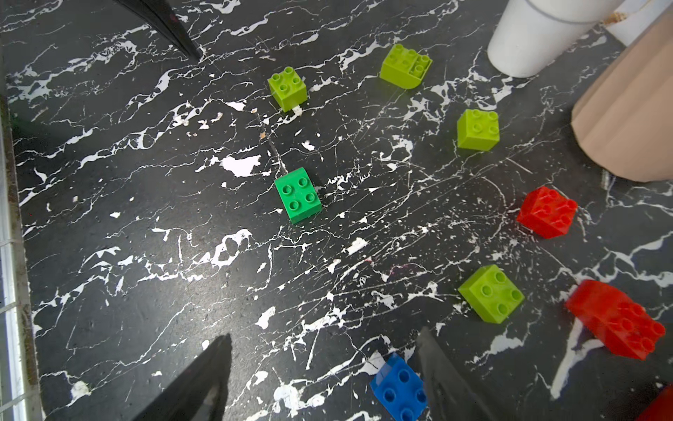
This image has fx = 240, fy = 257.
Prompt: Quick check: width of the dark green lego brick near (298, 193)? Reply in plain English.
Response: The breadth of the dark green lego brick near (298, 193) is about 1.2 inches.

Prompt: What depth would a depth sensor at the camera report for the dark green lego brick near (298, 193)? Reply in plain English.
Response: The range from the camera to the dark green lego brick near (298, 193) is 8.5 inches.

